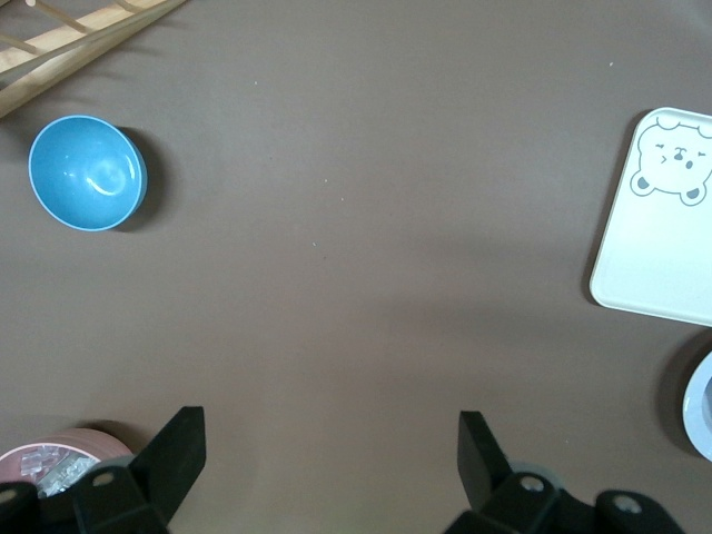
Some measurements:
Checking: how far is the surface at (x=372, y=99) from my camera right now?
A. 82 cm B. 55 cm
B. 55 cm
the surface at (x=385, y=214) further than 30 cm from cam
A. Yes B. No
A. Yes
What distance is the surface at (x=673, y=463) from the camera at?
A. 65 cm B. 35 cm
A. 65 cm
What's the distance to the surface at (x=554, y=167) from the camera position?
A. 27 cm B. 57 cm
B. 57 cm
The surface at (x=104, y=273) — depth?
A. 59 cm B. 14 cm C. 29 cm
A. 59 cm
